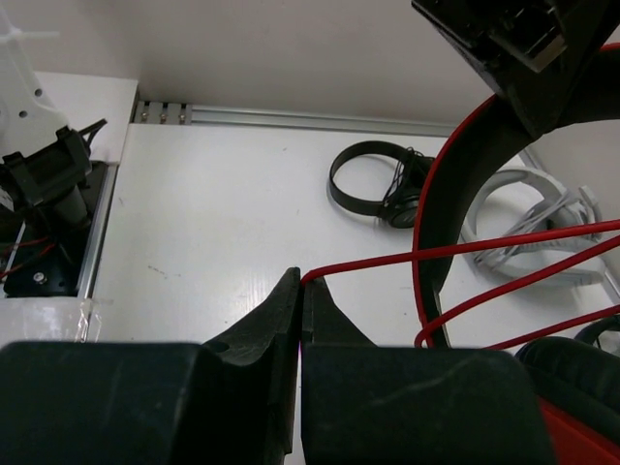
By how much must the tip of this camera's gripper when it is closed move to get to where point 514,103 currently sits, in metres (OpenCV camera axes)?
(0.085, -0.070, 0.004)

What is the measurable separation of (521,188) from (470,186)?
0.564 m

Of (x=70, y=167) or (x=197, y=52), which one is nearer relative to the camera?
(x=70, y=167)

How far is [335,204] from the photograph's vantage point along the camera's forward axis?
1.850 ft

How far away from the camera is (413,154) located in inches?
22.69

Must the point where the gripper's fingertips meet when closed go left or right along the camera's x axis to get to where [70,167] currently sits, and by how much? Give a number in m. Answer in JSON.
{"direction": "left", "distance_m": 0.242}

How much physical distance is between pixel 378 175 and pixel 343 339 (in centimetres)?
55.4

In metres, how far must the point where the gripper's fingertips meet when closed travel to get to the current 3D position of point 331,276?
0.345

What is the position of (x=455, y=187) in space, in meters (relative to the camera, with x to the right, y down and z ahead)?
(0.065, -0.020, 0.180)

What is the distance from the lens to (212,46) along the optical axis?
1.977ft

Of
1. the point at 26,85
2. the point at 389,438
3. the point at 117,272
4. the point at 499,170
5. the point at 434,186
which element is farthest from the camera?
the point at 499,170

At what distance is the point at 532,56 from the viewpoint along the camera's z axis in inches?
4.19

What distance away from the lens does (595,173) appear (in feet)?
2.081

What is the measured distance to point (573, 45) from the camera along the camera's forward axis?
0.144 metres

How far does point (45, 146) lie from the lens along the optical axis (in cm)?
34.4

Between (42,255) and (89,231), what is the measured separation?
54 mm

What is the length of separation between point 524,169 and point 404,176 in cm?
18.0

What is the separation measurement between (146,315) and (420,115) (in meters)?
0.624

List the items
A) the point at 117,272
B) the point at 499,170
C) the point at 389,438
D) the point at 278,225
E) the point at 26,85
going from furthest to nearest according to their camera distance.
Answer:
the point at 499,170
the point at 278,225
the point at 117,272
the point at 26,85
the point at 389,438

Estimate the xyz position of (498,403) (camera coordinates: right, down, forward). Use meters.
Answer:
(0.014, 0.014, 0.030)

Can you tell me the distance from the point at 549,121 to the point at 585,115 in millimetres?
15

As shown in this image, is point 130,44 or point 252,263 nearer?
point 252,263

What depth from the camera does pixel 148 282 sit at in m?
0.441

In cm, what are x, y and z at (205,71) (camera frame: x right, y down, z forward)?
(-18.9, -26.6, 63.5)

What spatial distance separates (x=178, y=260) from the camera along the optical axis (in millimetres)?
464

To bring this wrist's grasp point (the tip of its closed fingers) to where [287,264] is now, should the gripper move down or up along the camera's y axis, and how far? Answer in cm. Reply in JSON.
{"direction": "down", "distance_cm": 2.6}

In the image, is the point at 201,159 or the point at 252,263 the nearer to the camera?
the point at 252,263
